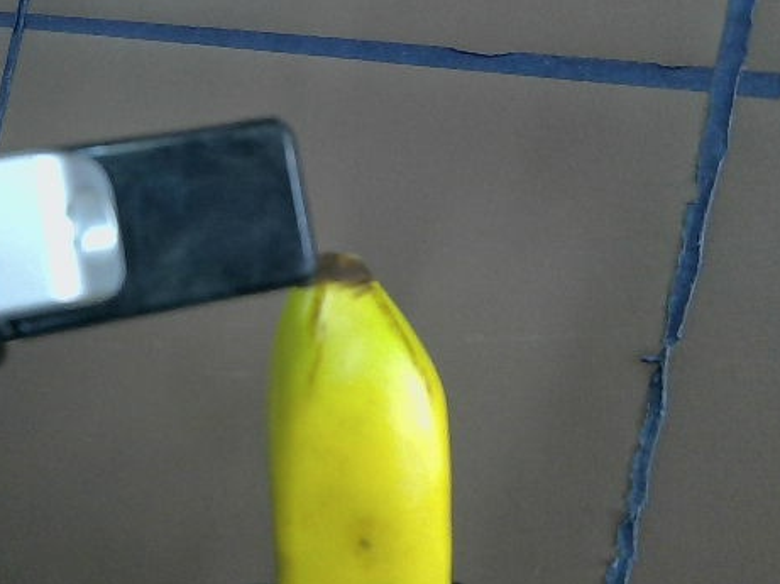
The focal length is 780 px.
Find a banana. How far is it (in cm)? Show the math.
Location: (361, 451)
Endpoints: (269, 450), (450, 450)
Size in pixels = 450 - 269 = 181 px
Real size ≈ 2.7 cm
Distance from the camera = focal length · real size / size in pixels = 780 · 2.7 / 181 = 11.6 cm
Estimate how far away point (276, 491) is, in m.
0.12
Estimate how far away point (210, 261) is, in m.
0.09
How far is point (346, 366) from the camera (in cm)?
11.4
